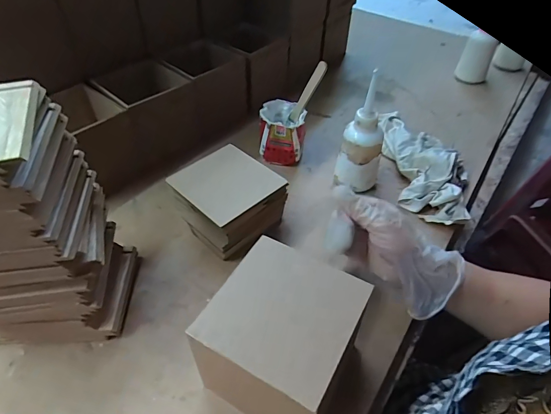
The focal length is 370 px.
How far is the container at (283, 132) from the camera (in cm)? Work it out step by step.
Edges: (283, 99), (283, 165)
True size ≈ 10.5 cm
Apparent size = 165 - 99 = 66 px
Depth = focal length × true size / apparent size = 370 × 10.5 / 66 = 58.9 cm
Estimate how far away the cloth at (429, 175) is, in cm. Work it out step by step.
Edges: (396, 111), (430, 222)
True size ≈ 17.9 cm
Apparent size = √((430 - 396)² + (222 - 111)²) = 116 px
Depth = focal length × true size / apparent size = 370 × 17.9 / 116 = 57.1 cm
